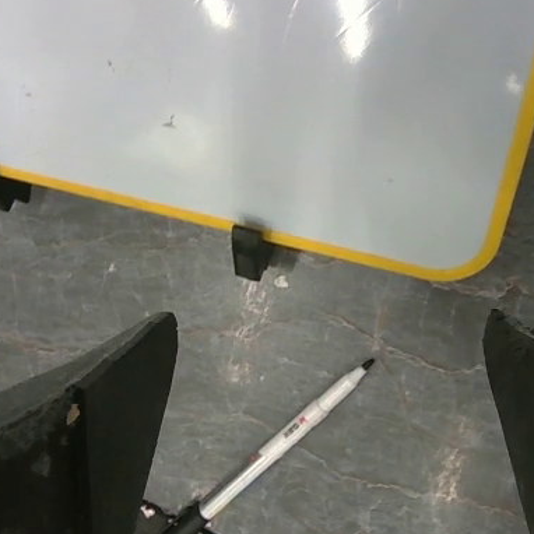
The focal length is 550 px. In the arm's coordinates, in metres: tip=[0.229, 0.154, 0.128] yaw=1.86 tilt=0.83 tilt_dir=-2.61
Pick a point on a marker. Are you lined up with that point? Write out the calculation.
Marker: at (196, 516)
Where the gripper would land if lowered straight down: (392, 277)
Gap right in the image ≈ -0.110 m
Gap up in the image ≈ -0.136 m
Image right, in the arm's axes = (cos(yaw), sin(yaw)) = (cos(1.86), sin(1.86)) = (-0.285, 0.958)
Image up, in the arm's axes = (-sin(yaw), cos(yaw)) = (-0.958, -0.285)
Move = gap right × image right + gap up × image up = -0.110 × (-0.285, 0.958) + (-0.136) × (-0.958, -0.285) = (0.162, -0.067) m
Goal = tip + move = (0.229, 0.154) + (0.162, -0.067) = (0.391, 0.087) m
Length of the move = √(0.162² + (-0.067)²) = 0.175 m
Lined up (within 0.02 m)? 0.175 ≥ 0.02, so no
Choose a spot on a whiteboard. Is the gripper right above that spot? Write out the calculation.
Whiteboard: at (330, 84)
Where the gripper would land if lowered straight down: (392, 277)
Gap right in the image ≈ -0.010 m
Gap up in the image ≈ 0.075 m
Image right, in the arm's axes = (cos(yaw), sin(yaw)) = (cos(1.86), sin(1.86)) = (-0.285, 0.958)
Image up, in the arm's axes = (-sin(yaw), cos(yaw)) = (-0.958, -0.285)
Move = gap right × image right + gap up × image up = -0.010 × (-0.285, 0.958) + 0.075 × (-0.958, -0.285) = (-0.069, -0.031) m
Goal = tip + move = (0.229, 0.154) + (-0.069, -0.031) = (0.160, 0.123) m
Length of the move = √((-0.069)² + (-0.031)²) = 0.076 m
Lined up (within 0.02 m)? 0.076 ≥ 0.02, so no
